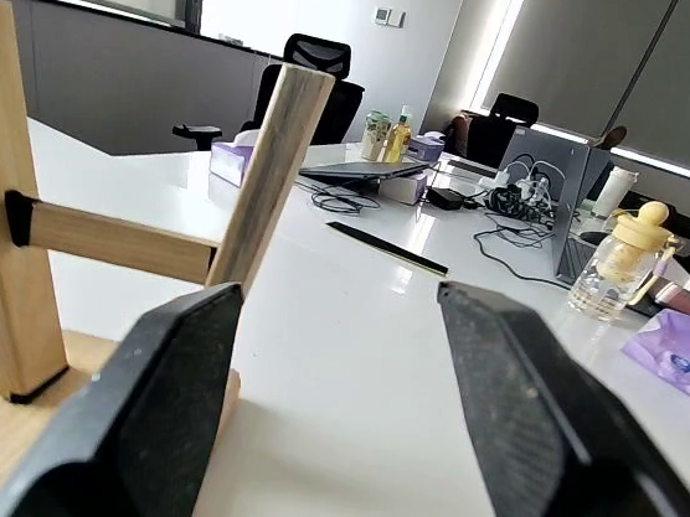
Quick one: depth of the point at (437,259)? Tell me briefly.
56 cm.
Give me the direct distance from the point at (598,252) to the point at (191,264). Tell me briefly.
55 cm or so.
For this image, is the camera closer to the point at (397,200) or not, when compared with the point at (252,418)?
no
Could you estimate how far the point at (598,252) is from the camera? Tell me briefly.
About 52 cm from the camera.
